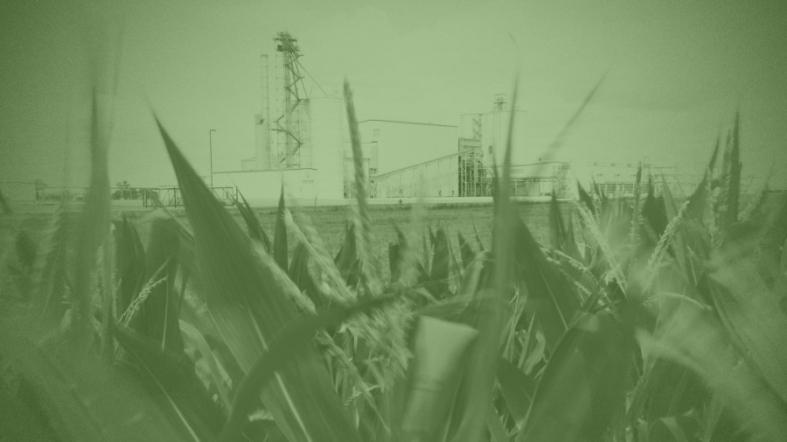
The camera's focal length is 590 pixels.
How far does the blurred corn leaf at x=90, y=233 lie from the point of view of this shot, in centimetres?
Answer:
103.0 cm
